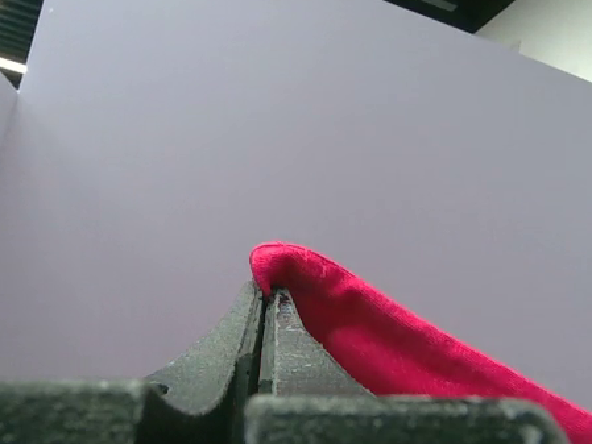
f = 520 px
Camera-to-pixel (x=369, y=125) range?

Approximately 0.841 m.

Let me know the depth of pixel (x=270, y=30).

Somewhere near 0.808 m.

Less than 0.6 m from the camera: is that where pixel (x=315, y=190) is? Return a boolean.

false

What is the distance between the camera and pixel (x=266, y=222)?

Around 0.798 m.

i need the depth for pixel (x=549, y=336)

I'd estimate 0.906 m.

